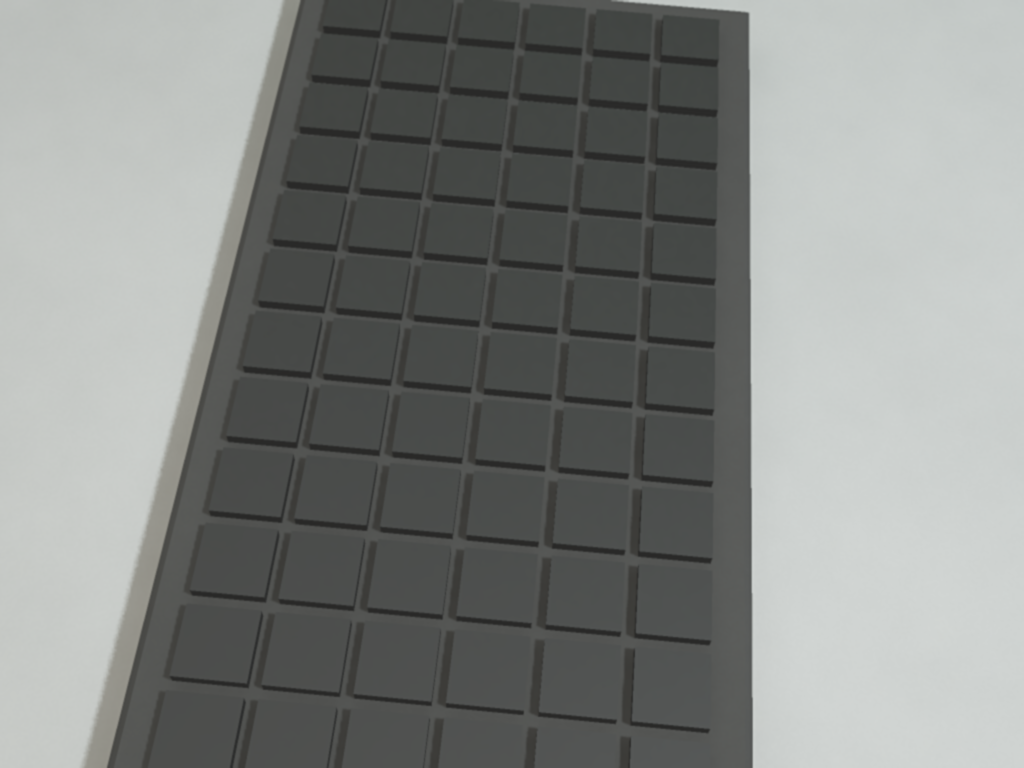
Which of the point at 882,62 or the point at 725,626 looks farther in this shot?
the point at 882,62

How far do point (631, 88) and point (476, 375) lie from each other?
3.95 inches

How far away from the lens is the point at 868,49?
40.1cm

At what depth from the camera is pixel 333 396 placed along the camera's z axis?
31.1 centimetres

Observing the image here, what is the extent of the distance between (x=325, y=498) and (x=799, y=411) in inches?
4.71

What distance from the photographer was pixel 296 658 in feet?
0.910

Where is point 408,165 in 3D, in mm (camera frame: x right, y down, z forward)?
(-27, -57, 349)

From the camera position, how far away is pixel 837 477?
0.323 metres

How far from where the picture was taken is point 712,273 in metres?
0.333

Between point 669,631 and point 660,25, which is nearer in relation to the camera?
point 669,631

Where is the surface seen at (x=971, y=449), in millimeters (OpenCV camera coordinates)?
(113, 16, 328)

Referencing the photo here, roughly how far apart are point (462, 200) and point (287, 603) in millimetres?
117

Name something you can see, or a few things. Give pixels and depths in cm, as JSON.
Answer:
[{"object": "keyboard", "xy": [474, 407], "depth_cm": 31.4}]

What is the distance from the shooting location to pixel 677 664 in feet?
0.915

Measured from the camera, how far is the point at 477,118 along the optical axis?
0.359m

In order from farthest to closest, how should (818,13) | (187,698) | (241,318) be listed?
1. (818,13)
2. (241,318)
3. (187,698)

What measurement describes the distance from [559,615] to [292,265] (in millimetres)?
112

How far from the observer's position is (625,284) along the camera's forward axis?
0.331 meters
